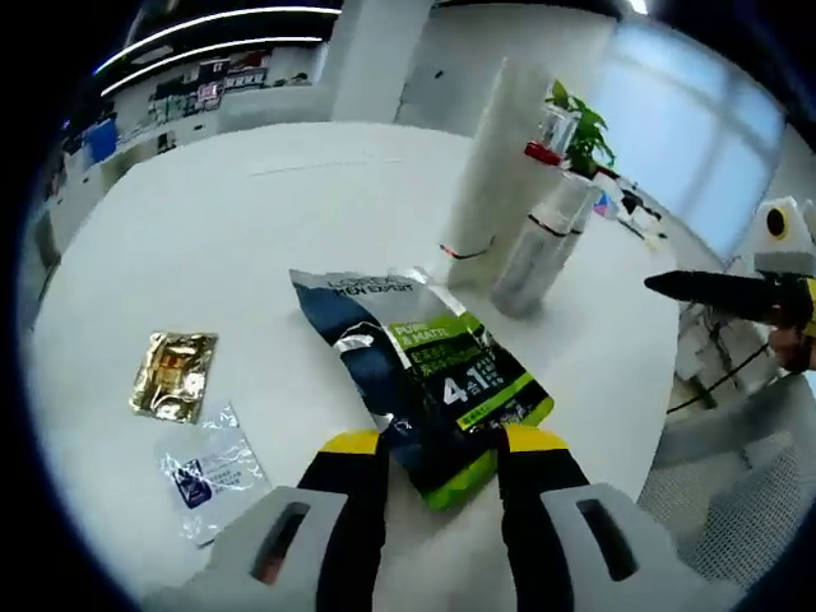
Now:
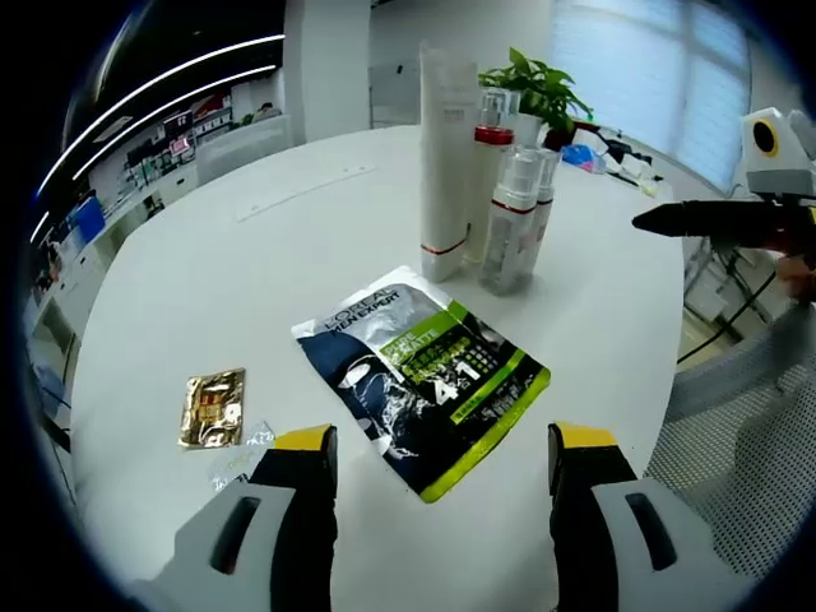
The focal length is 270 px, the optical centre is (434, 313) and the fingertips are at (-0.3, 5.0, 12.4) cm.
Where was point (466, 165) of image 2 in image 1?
[510, 174]
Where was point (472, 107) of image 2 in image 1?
[532, 121]
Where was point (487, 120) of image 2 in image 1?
[540, 137]
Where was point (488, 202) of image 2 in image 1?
[525, 217]
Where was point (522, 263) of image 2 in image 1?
[540, 287]
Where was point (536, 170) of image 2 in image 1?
[581, 197]
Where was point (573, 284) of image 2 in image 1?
[579, 321]
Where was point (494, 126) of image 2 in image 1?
[545, 145]
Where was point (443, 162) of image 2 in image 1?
[491, 165]
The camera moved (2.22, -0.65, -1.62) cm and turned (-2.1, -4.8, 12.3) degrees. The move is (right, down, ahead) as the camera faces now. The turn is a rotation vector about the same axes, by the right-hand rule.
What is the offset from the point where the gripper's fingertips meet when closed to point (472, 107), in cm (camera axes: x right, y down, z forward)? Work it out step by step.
In image 1: (532, 121)
Lens distortion: too large to triangulate
Depth ≈ 14.9 cm
Right of the camera ≈ 2.7 cm
Down from the camera ≈ -14.5 cm
Offset = (right, down, depth) − fingertips = (2.7, -14.5, 14.9) − (-0.3, 5.0, 12.4) = (3.0, -19.5, 2.5) cm
Would closing now pinch that exact spot? no
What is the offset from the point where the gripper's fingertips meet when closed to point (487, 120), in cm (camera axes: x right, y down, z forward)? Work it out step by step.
In image 1: (540, 137)
Lens distortion: too large to triangulate
Depth ≈ 17.0 cm
Right of the camera ≈ 4.2 cm
Down from the camera ≈ -15.2 cm
Offset = (right, down, depth) − fingertips = (4.2, -15.2, 17.0) − (-0.3, 5.0, 12.4) = (4.5, -20.2, 4.6) cm
Would closing now pinch that exact spot? no
